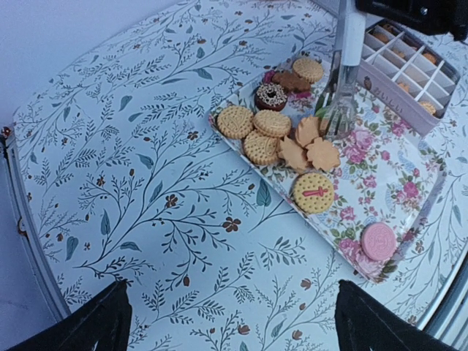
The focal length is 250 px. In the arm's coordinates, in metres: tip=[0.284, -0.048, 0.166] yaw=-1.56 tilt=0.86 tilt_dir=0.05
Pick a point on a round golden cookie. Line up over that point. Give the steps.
Round golden cookie: at (312, 190)
Going straight down, the gripper lands at: (240, 284)
Offset right in the image ≈ 0.082 m
Offset up in the image ≈ 0.100 m
Image right, in the arm's axes = (cos(yaw), sin(yaw)) = (cos(-1.56), sin(-1.56)) = (0.011, -1.000)
Image up, in the arm's axes = (-sin(yaw), cos(yaw)) = (1.000, 0.011)
Move = offset right · image right + offset up · image up = 0.082 · (0.011, -1.000) + 0.100 · (1.000, 0.011) = (0.101, -0.081) m
New position = tip + move = (0.284, -0.048) + (0.101, -0.081) = (0.385, -0.129) m
Distance to move = √(0.101² + (-0.081)²) = 0.129 m
Lined up already (within 0.02 m)? 0.129 ≥ 0.02, so no
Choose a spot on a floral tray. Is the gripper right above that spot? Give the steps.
Floral tray: at (389, 178)
Going straight down, the gripper lands at: (240, 284)
Offset right in the image ≈ 0.192 m
Offset up in the image ≈ 0.113 m
Image right, in the arm's axes = (cos(yaw), sin(yaw)) = (cos(-1.56), sin(-1.56)) = (0.011, -1.000)
Image up, in the arm's axes = (-sin(yaw), cos(yaw)) = (1.000, 0.011)
Move = offset right · image right + offset up · image up = 0.192 · (0.011, -1.000) + 0.113 · (1.000, 0.011) = (0.115, -0.191) m
New position = tip + move = (0.284, -0.048) + (0.115, -0.191) = (0.399, -0.239) m
Distance to move = √(0.115² + (-0.191)²) = 0.223 m
Lined up (within 0.02 m)? 0.223 ≥ 0.02, so no
